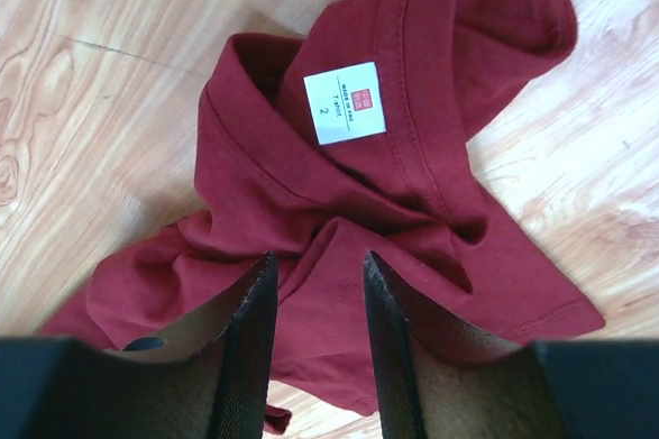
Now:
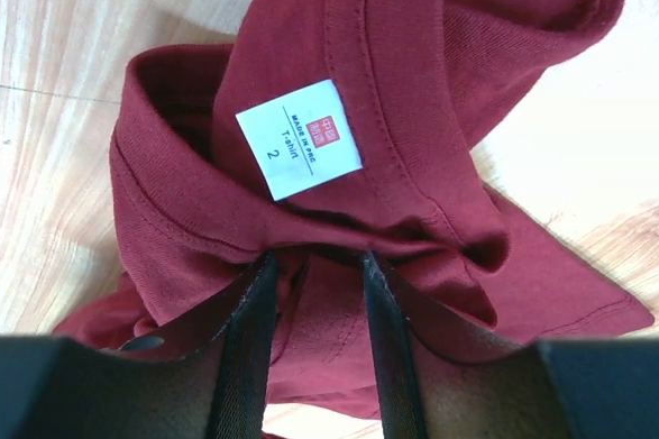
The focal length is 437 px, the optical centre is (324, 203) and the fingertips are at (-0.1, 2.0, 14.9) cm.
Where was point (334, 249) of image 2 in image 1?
[352, 204]
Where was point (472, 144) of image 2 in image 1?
[467, 137]
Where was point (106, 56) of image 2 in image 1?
[205, 38]
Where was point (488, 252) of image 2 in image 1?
[470, 231]
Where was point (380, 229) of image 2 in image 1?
[389, 194]
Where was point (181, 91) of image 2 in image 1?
[258, 67]
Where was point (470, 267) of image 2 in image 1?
[455, 240]
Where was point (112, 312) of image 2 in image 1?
[157, 247]
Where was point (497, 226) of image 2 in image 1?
[480, 209]
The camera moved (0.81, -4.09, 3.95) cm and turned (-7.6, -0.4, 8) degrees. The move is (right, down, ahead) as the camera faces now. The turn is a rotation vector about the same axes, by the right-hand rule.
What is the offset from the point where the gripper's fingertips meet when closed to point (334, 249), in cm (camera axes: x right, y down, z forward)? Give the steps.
Same point in image 1: (352, 204)
Lens distortion: small
With the camera's turn undone = (352, 204) rotated by (7.6, 0.4, -8) degrees = (351, 142)
Parallax in y = 142 - 249 = -107 px
Pixels from centre = 142 - 203 = -61 px
Depth = (focal length · move down - pixels from centre · move ahead) / parallax = (437 · (-4.09) - (-61) · 3.95) / (-107) = (-1787.33 - (-240.95)) / (-107) = -1546.38 / (-107) = 14.5 cm
Right of the camera = (x - centre x) · depth / focal length = (334 - 324) · 14.5 / 437 = 0.3 cm
Down from the camera = (y - centre y) · depth / focal length = (249 - 203) · 14.5 / 437 = 1.5 cm
From the fingertips = (right, down, depth) - fingertips = (0.3, 1.5, 14.5) - (-0.1, 2.0, 14.9) = (0.4, -0.5, -0.4) cm
Between the fingers? yes
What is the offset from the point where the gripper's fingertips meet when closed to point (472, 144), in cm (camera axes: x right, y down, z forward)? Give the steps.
Same point in image 1: (467, 137)
Lens distortion: small
With the camera's turn undone = (467, 137) rotated by (7.6, 0.4, -8) degrees = (460, 56)
Parallax in y = 56 - 144 = -88 px
Pixels from centre = 56 - 203 = -147 px
Depth = (focal length · move down - pixels from centre · move ahead) / parallax = (437 · (-4.09) - (-147) · 3.95) / (-88) = (-1787.33 - (-580.65)) / (-88) = -1206.68 / (-88) = 13.7 cm
Right of the camera = (x - centre x) · depth / focal length = (472 - 324) · 13.7 / 437 = 4.6 cm
Down from the camera = (y - centre y) · depth / focal length = (144 - 203) · 13.7 / 437 = -1.8 cm
From the fingertips = (right, down, depth) - fingertips = (4.6, -1.8, 13.7) - (-0.1, 2.0, 14.9) = (4.7, -3.8, -1.2) cm
Between the fingers? no
